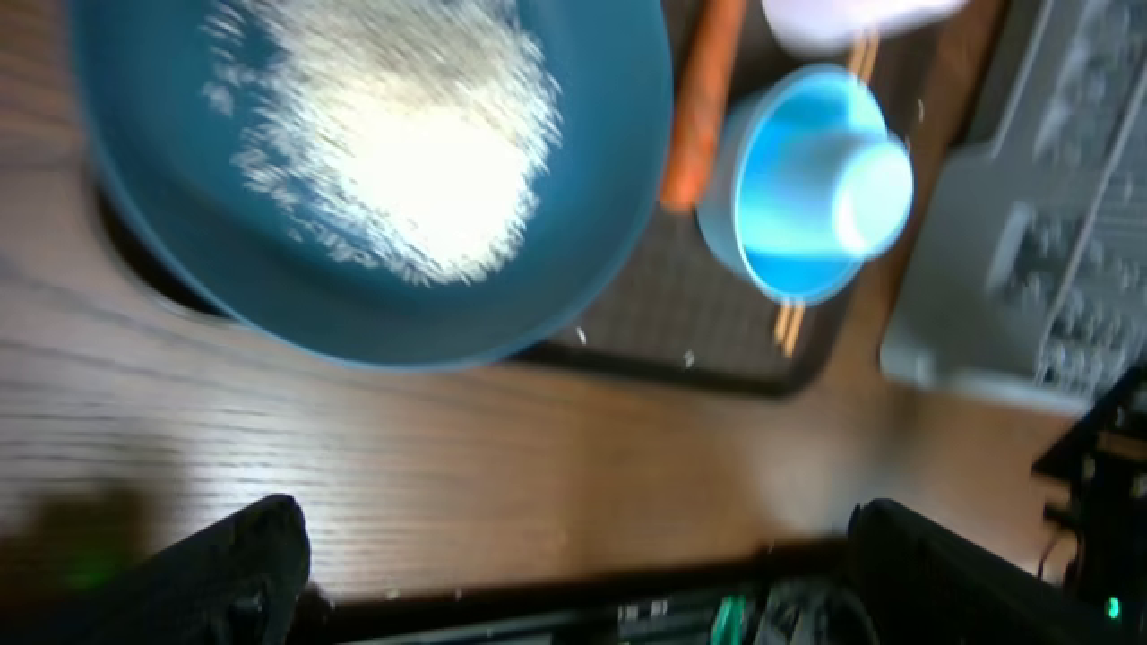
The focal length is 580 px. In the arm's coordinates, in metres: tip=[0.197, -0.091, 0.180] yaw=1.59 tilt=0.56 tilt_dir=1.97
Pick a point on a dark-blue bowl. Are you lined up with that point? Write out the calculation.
Dark-blue bowl: at (364, 319)
Where the gripper would land: (363, 310)
Gap right in the picture ≈ 0.000 m
Gap up in the picture ≈ -0.003 m
Picture right, in the arm's axes = (cos(yaw), sin(yaw)) = (cos(1.59), sin(1.59)) = (-0.019, 1.000)
Picture up, in the arm's axes = (-sin(yaw), cos(yaw)) = (-1.000, -0.019)
Move = gap right * picture right + gap up * picture up = 0.000 * (-0.019, 1.000) + (-0.003) * (-1.000, -0.019) = (0.003, 0.000) m
Goal = tip + move = (0.197, -0.091) + (0.003, 0.000) = (0.200, -0.091) m
Length of the move = sqrt(0.003^2 + 0.000^2) = 0.003 m
Lined up (within 0.02 m)? 0.003 < 0.02, so yes
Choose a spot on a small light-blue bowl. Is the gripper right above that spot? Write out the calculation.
Small light-blue bowl: at (818, 99)
Where the gripper would land: (363, 310)
Gap right in the picture ≈ 0.231 m
Gap up in the picture ≈ 0.097 m
Picture right, in the arm's axes = (cos(yaw), sin(yaw)) = (cos(1.59), sin(1.59)) = (-0.019, 1.000)
Picture up, in the arm's axes = (-sin(yaw), cos(yaw)) = (-1.000, -0.019)
Move = gap right * picture right + gap up * picture up = 0.231 * (-0.019, 1.000) + 0.097 * (-1.000, -0.019) = (-0.101, 0.229) m
Goal = tip + move = (0.197, -0.091) + (-0.101, 0.229) = (0.096, 0.138) m
Length of the move = sqrt((-0.101)^2 + 0.229^2) = 0.250 m
Lined up (within 0.02 m)? 0.250 >= 0.02, so no
